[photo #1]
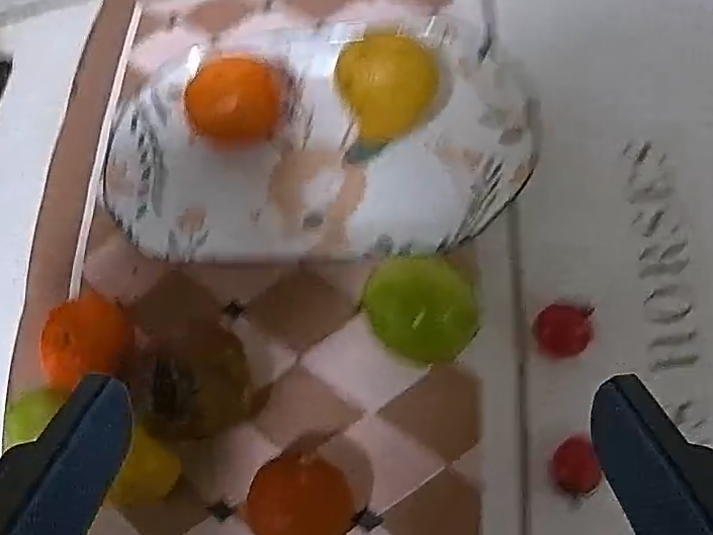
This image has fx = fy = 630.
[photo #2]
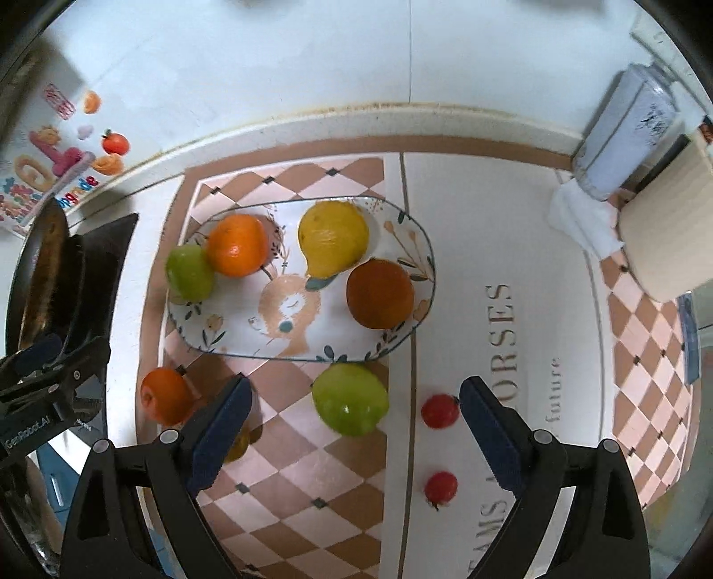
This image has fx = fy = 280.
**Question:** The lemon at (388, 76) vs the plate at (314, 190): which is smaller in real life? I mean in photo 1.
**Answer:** The lemon

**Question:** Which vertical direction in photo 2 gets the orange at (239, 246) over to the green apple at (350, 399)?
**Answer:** Down

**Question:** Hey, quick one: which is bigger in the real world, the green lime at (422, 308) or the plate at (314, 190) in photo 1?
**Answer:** The plate

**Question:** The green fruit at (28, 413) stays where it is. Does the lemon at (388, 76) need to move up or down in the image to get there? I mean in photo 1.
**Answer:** Down

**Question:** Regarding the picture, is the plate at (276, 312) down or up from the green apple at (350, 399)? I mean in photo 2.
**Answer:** Up

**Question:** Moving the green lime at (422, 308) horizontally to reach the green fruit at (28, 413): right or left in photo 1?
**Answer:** Left

